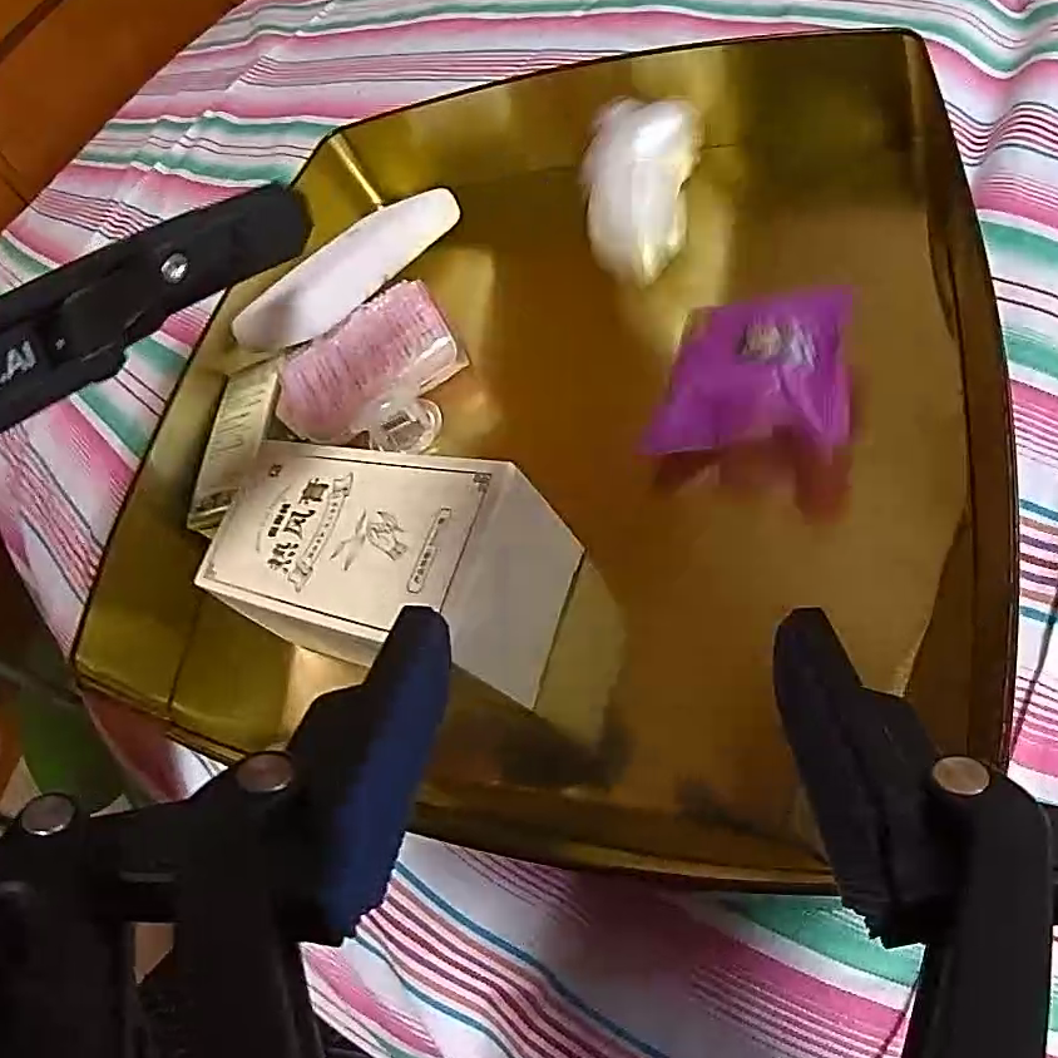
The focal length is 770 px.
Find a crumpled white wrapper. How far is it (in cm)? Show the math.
Pixel: (644, 183)
Edges: (581, 179), (686, 197)
Size in pixels = √((686 − 581)² + (197 − 179)²) = 107 px
True size ≈ 3.9 cm
Depth = focal length × true size / size in pixels = 770 × 3.9 / 107 = 28.1 cm
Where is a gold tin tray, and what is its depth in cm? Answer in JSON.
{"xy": [726, 622], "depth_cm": 21.1}
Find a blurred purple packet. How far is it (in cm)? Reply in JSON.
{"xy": [757, 371], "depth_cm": 22.9}
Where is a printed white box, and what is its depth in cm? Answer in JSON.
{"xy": [387, 559], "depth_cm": 18.3}
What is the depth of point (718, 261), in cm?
28.4
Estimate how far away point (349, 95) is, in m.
0.47
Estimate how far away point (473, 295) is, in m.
0.32
